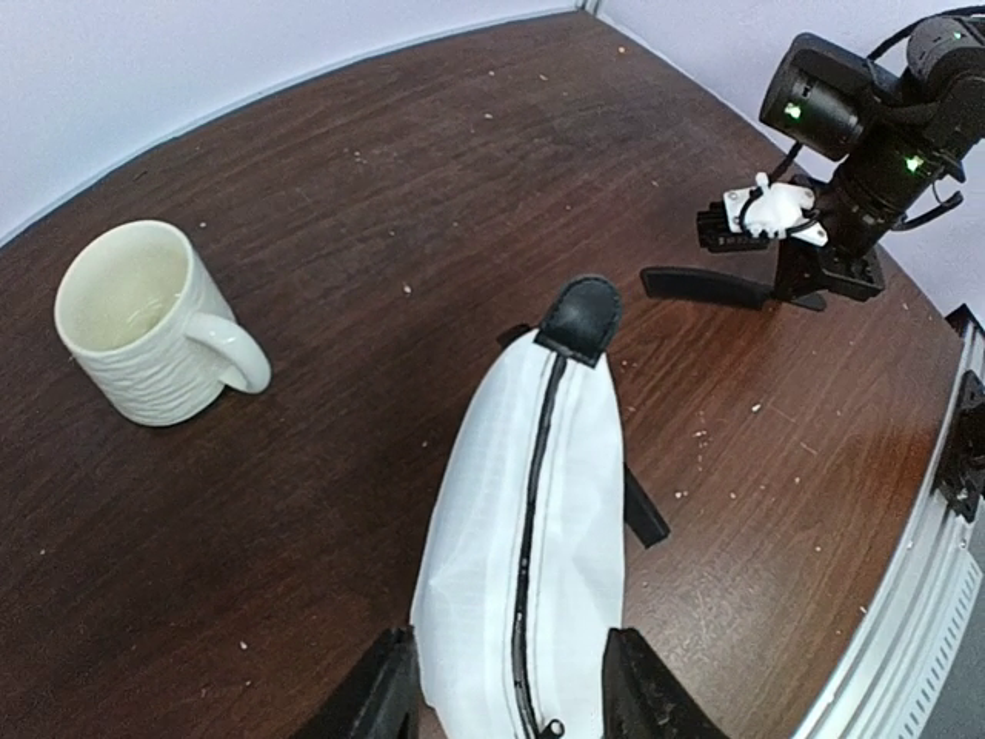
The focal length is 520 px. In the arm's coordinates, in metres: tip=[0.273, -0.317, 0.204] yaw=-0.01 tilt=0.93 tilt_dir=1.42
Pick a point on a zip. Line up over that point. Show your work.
Zip: at (525, 707)
Where the gripper would land: (464, 647)
Error right in the image ≈ 0.024 m
Error up in the image ≈ -0.025 m
Image right, in the arm's axes = (cos(yaw), sin(yaw)) = (cos(-0.01), sin(-0.01)) = (1.000, -0.010)
Image up, in the arm's axes = (-sin(yaw), cos(yaw)) = (0.010, 1.000)
Move = error right · image right + error up · image up = 0.024 · (1.000, -0.010) + (-0.025) · (0.010, 1.000) = (0.024, -0.025) m
Target = tip + move = (0.273, -0.317) + (0.024, -0.025) = (0.297, -0.342) m
Length of the move = √(0.024² + (-0.025)²) = 0.035 m
Already lined up (within 0.02 m)? 0.035 ≥ 0.02, so no
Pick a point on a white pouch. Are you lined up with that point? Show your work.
White pouch: at (517, 596)
Where the gripper would land: (464, 647)
Error right in the image ≈ 0.022 m
Error up in the image ≈ 0.021 m
Image right, in the arm's axes = (cos(yaw), sin(yaw)) = (cos(-0.01), sin(-0.01)) = (1.000, -0.010)
Image up, in the arm's axes = (-sin(yaw), cos(yaw)) = (0.010, 1.000)
Move = error right · image right + error up · image up = 0.022 · (1.000, -0.010) + 0.021 · (0.010, 1.000) = (0.022, 0.021) m
Target = tip + move = (0.273, -0.317) + (0.022, 0.021) = (0.295, -0.296) m
Length of the move = √(0.022² + 0.021²) = 0.030 m
Lined up (within 0.02 m)? 0.030 ≥ 0.02, so no
